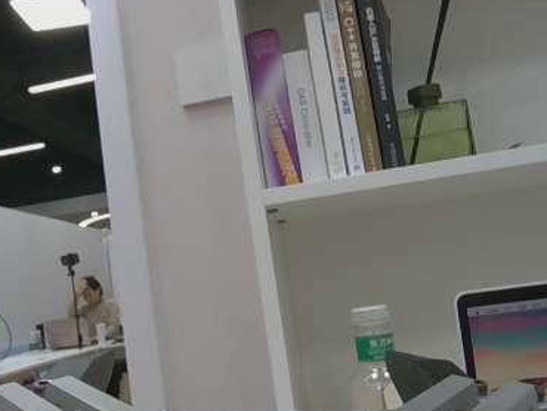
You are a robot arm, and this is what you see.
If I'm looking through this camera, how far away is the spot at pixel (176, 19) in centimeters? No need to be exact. 92 centimetres
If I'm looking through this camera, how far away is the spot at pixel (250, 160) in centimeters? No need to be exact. 63 centimetres
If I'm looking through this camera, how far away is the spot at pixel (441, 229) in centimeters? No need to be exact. 84 centimetres
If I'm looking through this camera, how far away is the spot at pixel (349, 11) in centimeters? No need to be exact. 70 centimetres
